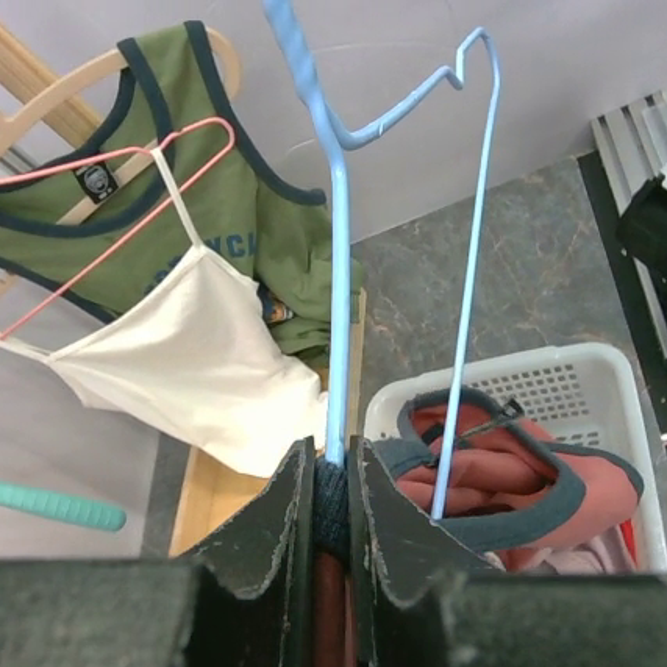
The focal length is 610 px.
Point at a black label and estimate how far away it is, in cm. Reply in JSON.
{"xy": [97, 180], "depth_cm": 62.0}
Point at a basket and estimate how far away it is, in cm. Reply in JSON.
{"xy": [575, 389], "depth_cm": 60.2}
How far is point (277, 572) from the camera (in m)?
0.075
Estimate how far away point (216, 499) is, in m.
0.851
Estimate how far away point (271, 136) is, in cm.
85.2
